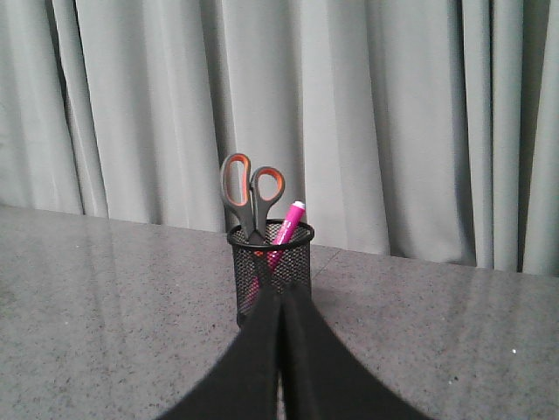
From the viewpoint of this photo, the bin near <269, 263> is 41.7 cm away.
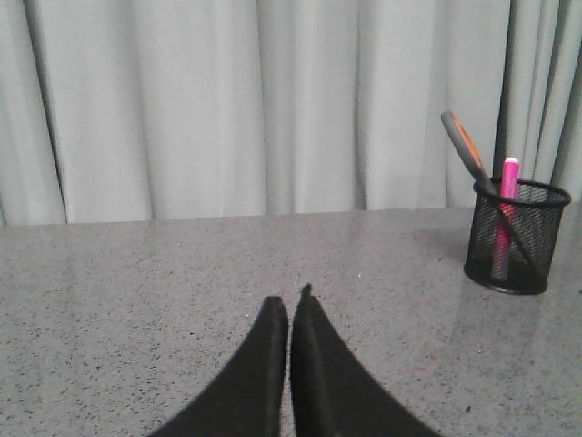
From the viewpoint of this photo, the bin near <516, 237> is 43.2 cm away.
